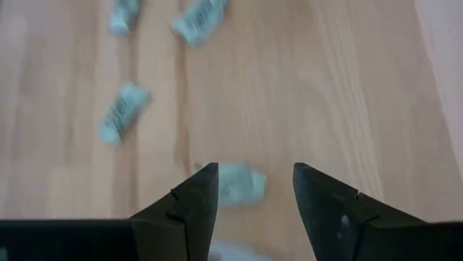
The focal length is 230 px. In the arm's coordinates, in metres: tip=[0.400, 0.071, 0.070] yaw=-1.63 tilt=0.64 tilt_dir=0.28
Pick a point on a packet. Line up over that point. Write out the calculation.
Packet: at (240, 183)
Going straight down, the gripper lands at: (269, 177)
Offset right in the picture ≈ -0.023 m
Offset up in the picture ≈ -0.004 m
Picture right, in the arm's axes = (cos(yaw), sin(yaw)) = (cos(-1.63), sin(-1.63)) = (-0.059, -0.998)
Picture up, in the arm's axes = (-sin(yaw), cos(yaw)) = (0.998, -0.059)
Move = offset right × picture right + offset up × picture up = -0.023 × (-0.059, -0.998) + (-0.004) × (0.998, -0.059) = (-0.003, 0.023) m
New position = tip + move = (0.400, 0.071) + (-0.003, 0.023) = (0.397, 0.094) m
Length of the move = √((-0.003)² + 0.023²) = 0.023 m
Lined up before moving (within 0.02 m)? 0.023 ≥ 0.02, so no
